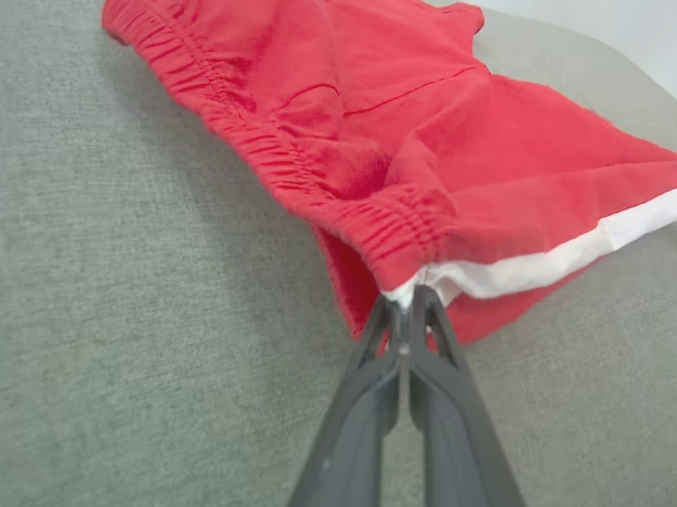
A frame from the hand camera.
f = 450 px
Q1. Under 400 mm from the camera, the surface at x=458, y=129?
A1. Yes.

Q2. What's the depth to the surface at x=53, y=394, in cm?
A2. About 13 cm.

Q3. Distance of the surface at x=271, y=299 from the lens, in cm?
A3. About 16 cm.

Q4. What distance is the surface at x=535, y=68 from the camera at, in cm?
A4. About 42 cm.

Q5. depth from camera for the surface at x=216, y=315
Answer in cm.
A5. About 15 cm.

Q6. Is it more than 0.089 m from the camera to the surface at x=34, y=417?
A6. Yes.

